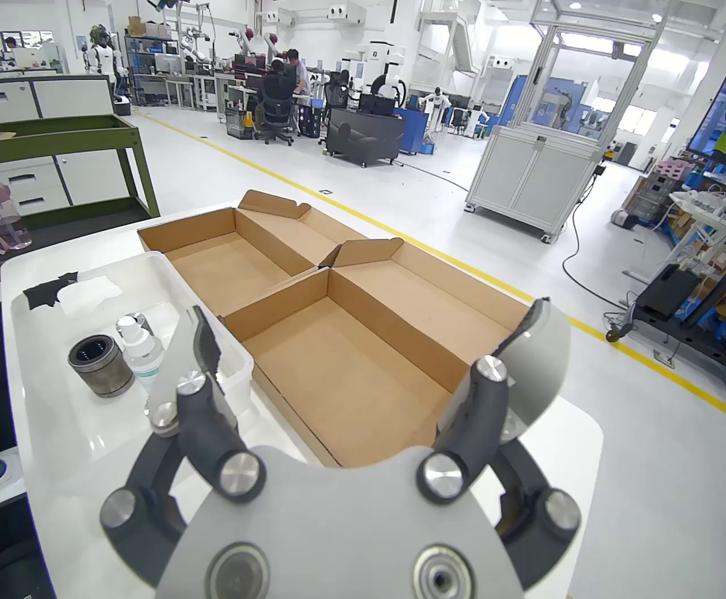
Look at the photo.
Find which of pixel (288,481) and pixel (329,150) lies farther from the camera.
Pixel (329,150).
Pixel (127,53) to pixel (379,101), how far? Give it in meters.
4.87 m.
Depth order question: does pixel (645,357) come after pixel (79,30) going away from the camera? (Y/N)
N.
What's the distance to pixel (628,380) from the camera position? Give it in meters.
1.33 m.
